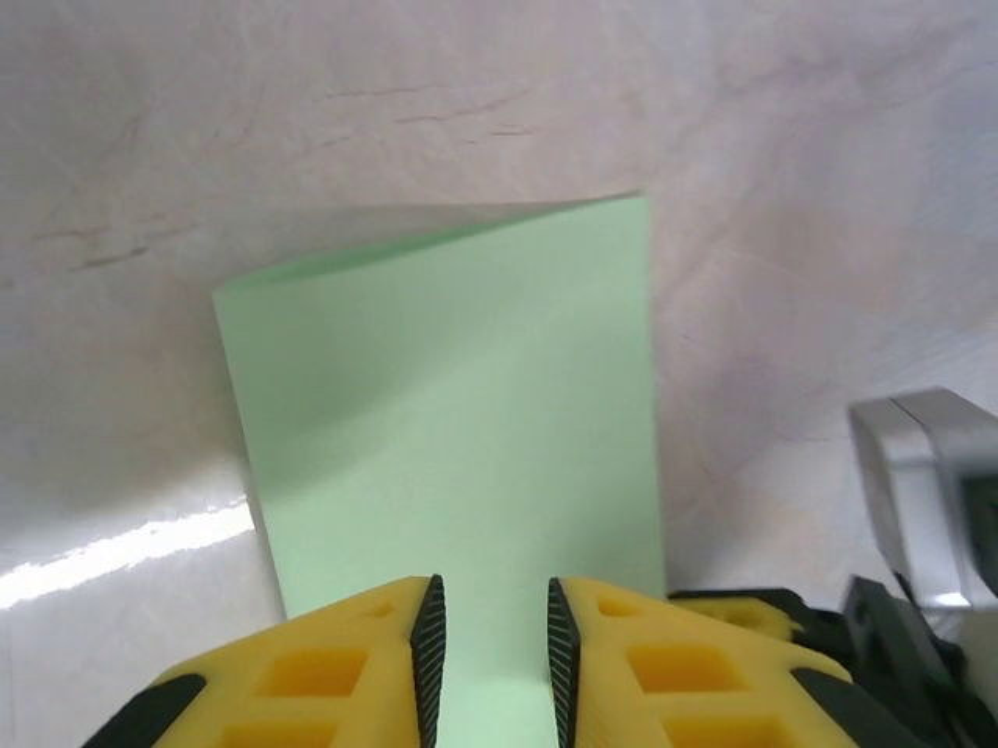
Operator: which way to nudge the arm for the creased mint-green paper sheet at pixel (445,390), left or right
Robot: left
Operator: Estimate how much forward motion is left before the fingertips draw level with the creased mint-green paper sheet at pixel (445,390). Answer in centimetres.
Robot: 4.7 cm
